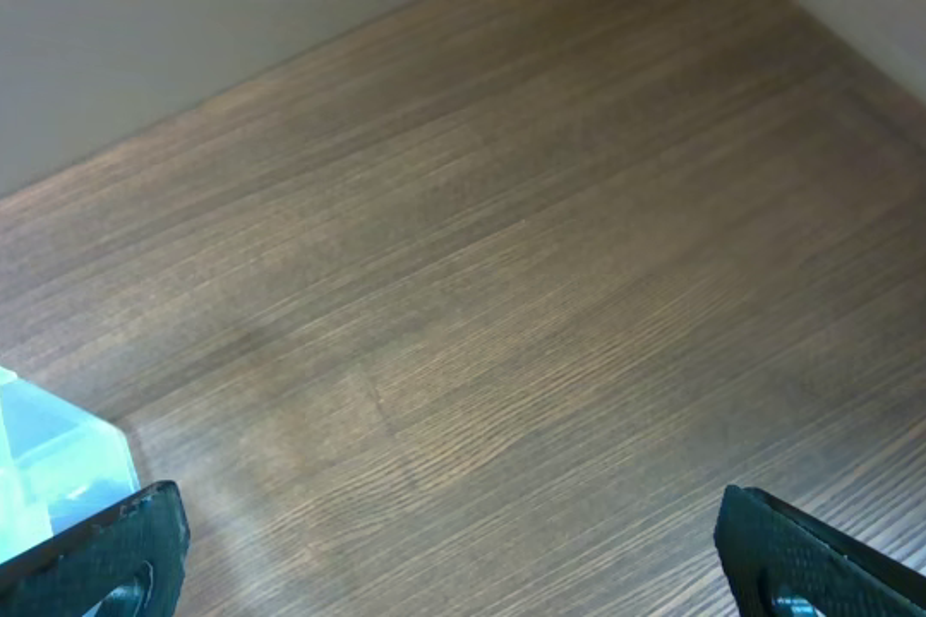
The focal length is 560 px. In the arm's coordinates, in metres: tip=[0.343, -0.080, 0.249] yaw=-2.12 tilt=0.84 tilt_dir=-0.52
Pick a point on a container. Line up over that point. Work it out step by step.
Container: at (48, 451)
Spot straight below the gripper: (480, 537)
Offset right in the image ≈ -0.228 m
Offset up in the image ≈ 0.040 m
Image right, in the arm's axes = (cos(yaw), sin(yaw)) = (cos(-2.12), sin(-2.12)) = (-0.522, -0.853)
Image up, in the arm's axes = (-sin(yaw), cos(yaw)) = (0.853, -0.522)
Move = offset right × image right + offset up × image up = -0.228 × (-0.522, -0.853) + 0.040 × (0.853, -0.522) = (0.153, 0.174) m
Goal = tip + move = (0.343, -0.080) + (0.153, 0.174) = (0.496, 0.094) m
Distance to move = √(0.153² + 0.174²) = 0.232 m
Lined up before the move (within 0.02 m)? 0.232 ≥ 0.02, so no
